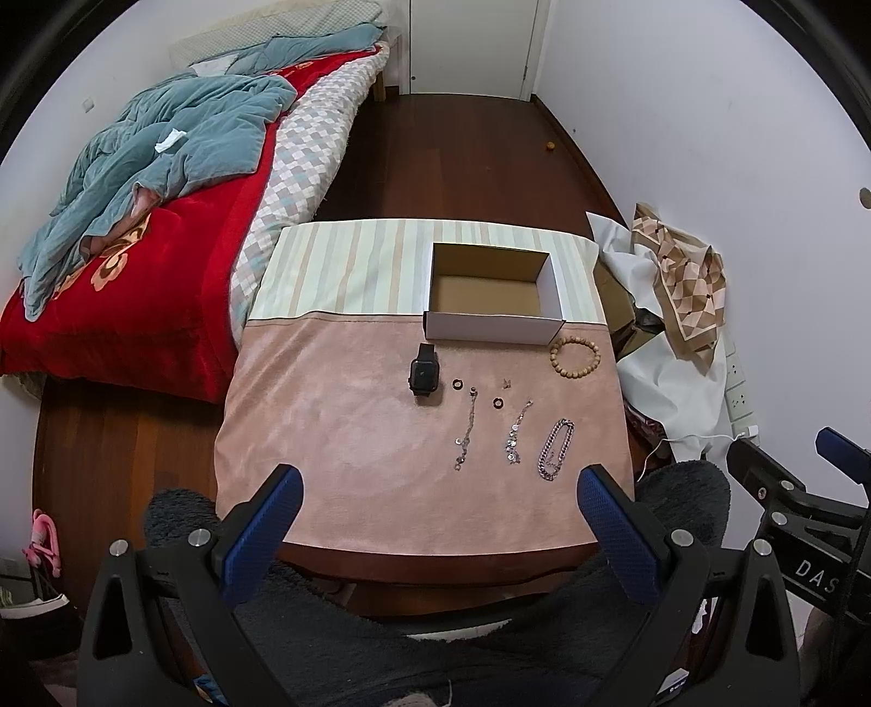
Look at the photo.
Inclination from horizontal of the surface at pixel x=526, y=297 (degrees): 1 degree
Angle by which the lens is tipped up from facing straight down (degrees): 26 degrees
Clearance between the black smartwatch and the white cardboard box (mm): 19 mm
